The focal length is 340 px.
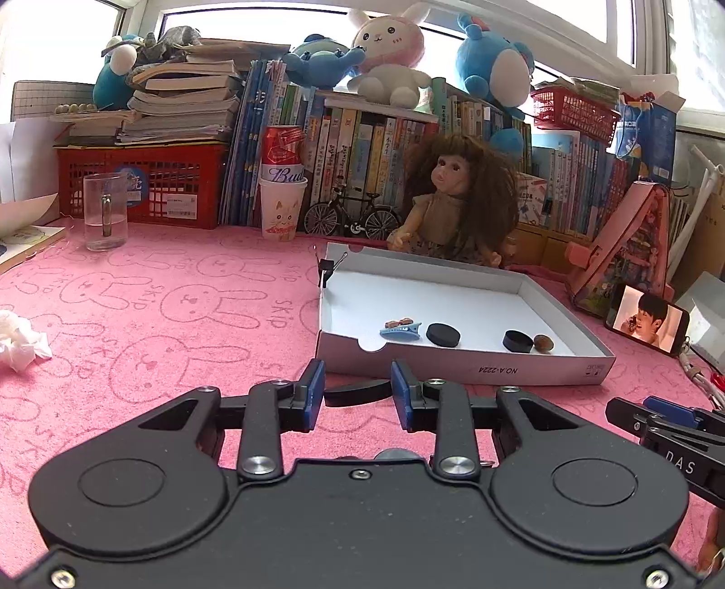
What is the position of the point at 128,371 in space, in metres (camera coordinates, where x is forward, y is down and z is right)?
(0.198, 0.062, -0.168)

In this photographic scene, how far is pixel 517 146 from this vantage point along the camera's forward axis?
0.56m

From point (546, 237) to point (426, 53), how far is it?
47.6cm

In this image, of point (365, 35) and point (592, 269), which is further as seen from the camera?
point (365, 35)

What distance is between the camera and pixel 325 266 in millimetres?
353

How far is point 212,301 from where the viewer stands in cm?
31.5

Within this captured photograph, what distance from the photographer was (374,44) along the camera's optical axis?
55.4cm

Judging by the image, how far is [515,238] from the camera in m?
0.61

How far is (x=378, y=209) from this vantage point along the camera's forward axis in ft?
1.96

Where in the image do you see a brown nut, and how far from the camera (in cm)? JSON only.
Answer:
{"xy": [542, 342], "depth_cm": 33.0}

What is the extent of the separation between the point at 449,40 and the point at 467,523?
2.815 ft

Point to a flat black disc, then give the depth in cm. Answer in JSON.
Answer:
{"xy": [357, 392], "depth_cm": 14.9}

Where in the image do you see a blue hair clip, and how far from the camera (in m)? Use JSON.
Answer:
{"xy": [401, 330], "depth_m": 0.308}

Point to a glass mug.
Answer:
[104,217]

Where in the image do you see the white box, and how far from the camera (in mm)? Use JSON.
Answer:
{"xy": [471, 369], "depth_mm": 254}

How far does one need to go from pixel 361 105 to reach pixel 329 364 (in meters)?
0.47

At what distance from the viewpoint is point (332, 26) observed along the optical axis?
24.09 inches

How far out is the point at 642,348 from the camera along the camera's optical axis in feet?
1.26

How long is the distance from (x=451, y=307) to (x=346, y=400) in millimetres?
279

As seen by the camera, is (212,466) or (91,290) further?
(91,290)

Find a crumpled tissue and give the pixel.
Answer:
[20, 338]

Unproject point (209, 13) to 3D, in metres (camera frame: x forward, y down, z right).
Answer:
(0.574, -0.681, -0.379)

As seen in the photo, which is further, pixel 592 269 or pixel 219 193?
pixel 219 193
